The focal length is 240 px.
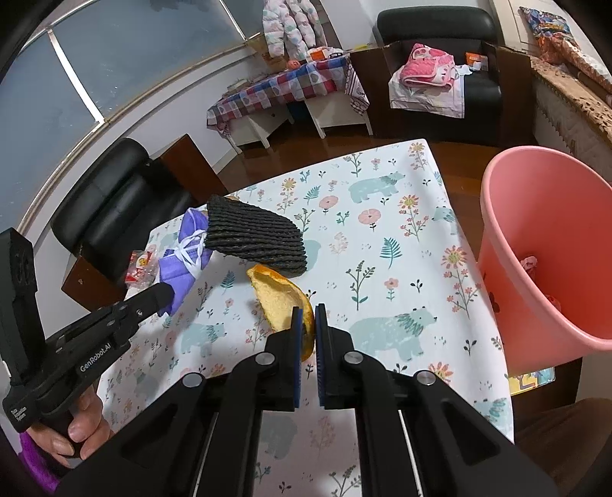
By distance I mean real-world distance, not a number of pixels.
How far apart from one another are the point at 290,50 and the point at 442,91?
1021mm

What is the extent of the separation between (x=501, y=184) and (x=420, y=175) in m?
0.094

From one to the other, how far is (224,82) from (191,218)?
2.181m

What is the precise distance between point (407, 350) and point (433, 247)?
0.290 feet

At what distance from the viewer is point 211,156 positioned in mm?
1800

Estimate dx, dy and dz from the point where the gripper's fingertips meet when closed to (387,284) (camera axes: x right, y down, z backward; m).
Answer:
(0.064, -0.010, -0.052)

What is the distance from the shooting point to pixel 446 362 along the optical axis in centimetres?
12.5

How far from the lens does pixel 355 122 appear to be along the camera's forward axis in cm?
127.8

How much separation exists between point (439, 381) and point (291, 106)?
2.194 m

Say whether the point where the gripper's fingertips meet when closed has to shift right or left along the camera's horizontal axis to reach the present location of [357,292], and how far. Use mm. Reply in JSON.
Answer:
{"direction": "right", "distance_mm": 40}

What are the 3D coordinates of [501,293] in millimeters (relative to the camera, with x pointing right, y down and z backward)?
(155, 33, -138)

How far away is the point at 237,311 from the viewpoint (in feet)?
0.737

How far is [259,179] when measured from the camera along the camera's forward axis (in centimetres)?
150.2

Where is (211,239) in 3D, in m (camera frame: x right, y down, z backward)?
(-0.077, -0.011, -0.179)

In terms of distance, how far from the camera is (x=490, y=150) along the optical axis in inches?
32.61

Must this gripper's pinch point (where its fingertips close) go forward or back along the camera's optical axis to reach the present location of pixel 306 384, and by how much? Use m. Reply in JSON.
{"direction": "forward", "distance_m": 0.027}

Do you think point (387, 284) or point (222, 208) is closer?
point (387, 284)

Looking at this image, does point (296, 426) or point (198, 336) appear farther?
point (198, 336)

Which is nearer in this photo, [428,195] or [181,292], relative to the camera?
[181,292]

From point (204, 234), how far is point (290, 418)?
0.164m

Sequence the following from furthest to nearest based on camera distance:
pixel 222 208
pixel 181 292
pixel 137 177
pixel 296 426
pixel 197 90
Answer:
1. pixel 197 90
2. pixel 137 177
3. pixel 222 208
4. pixel 181 292
5. pixel 296 426

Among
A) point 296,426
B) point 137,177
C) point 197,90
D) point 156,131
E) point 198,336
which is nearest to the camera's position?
point 296,426

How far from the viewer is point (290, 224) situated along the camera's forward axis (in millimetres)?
240

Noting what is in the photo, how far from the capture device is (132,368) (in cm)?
22.7

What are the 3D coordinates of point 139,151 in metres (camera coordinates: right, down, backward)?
(-1.051, -0.635, -1.102)

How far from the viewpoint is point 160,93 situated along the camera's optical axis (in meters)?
1.193

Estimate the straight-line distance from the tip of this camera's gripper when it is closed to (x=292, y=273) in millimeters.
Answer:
95
